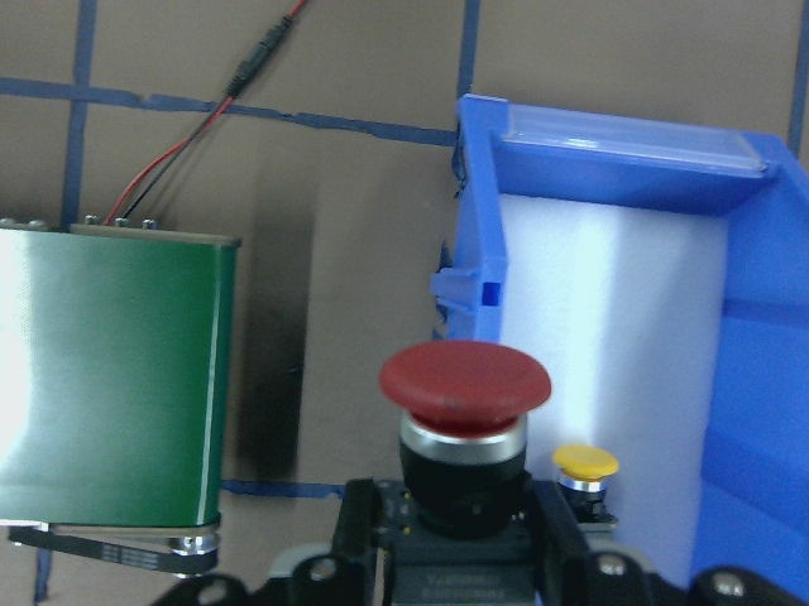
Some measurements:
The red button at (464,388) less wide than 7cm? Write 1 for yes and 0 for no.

1

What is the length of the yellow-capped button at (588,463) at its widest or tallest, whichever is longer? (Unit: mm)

about 38mm

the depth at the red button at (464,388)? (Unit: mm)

about 129mm

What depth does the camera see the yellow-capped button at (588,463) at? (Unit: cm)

about 34.4cm

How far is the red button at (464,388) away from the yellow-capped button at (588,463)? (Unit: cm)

about 24.6cm

